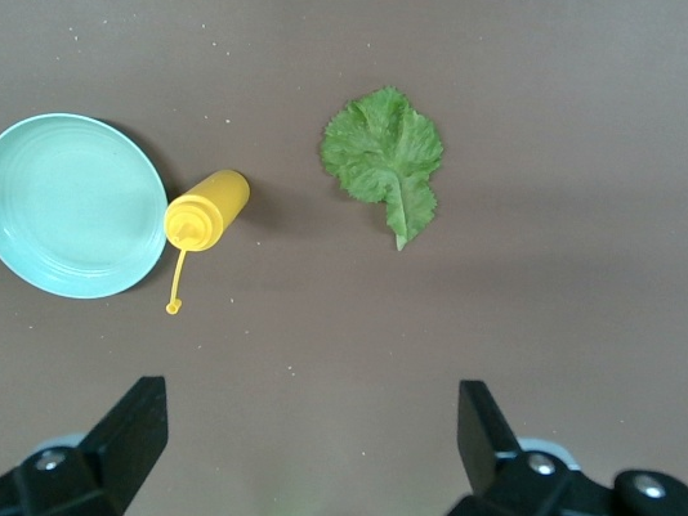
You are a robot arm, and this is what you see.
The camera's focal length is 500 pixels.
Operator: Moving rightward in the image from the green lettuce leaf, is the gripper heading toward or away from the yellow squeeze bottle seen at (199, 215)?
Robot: away from
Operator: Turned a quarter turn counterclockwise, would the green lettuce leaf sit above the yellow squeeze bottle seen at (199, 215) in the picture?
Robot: yes
